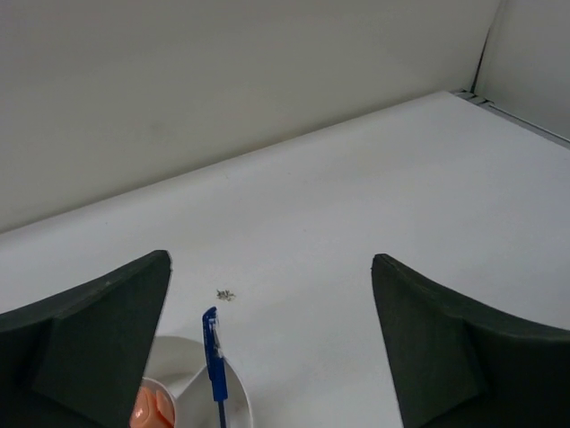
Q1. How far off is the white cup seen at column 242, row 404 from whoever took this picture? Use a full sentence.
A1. The camera sees the white cup seen at column 242, row 404 at a depth of 23.9 cm.

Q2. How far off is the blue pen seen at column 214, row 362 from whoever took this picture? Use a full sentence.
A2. The camera sees the blue pen seen at column 214, row 362 at a depth of 24.7 cm.

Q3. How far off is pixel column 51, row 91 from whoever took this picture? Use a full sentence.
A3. The camera sees pixel column 51, row 91 at a depth of 43.4 cm.

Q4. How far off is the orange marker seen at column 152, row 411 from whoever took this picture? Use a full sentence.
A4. The camera sees the orange marker seen at column 152, row 411 at a depth of 18.7 cm.

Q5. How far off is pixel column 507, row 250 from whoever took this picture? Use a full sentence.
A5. The camera sees pixel column 507, row 250 at a depth of 43.9 cm.

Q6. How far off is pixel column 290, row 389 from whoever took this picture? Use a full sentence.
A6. The camera sees pixel column 290, row 389 at a depth of 32.8 cm.

